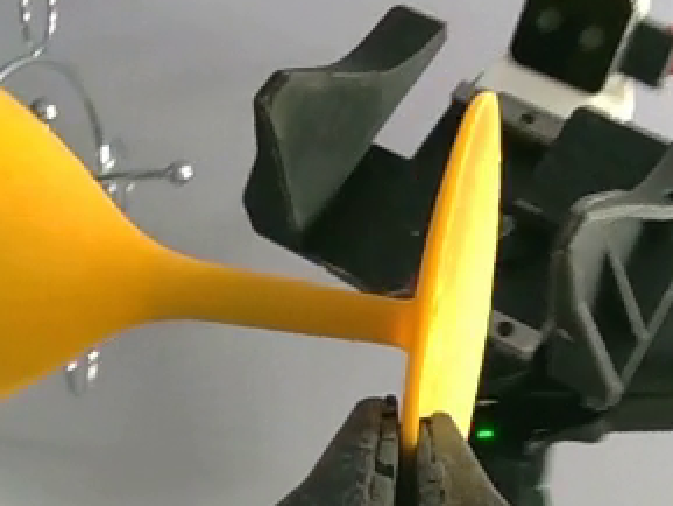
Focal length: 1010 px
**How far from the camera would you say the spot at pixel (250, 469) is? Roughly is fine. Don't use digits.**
Eight hundred fifty-eight millimetres

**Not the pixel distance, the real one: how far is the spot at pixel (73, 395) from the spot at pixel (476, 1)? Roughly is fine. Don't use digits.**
Four hundred fifty-eight millimetres

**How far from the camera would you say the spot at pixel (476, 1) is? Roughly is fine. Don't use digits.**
Seven hundred thirty-five millimetres

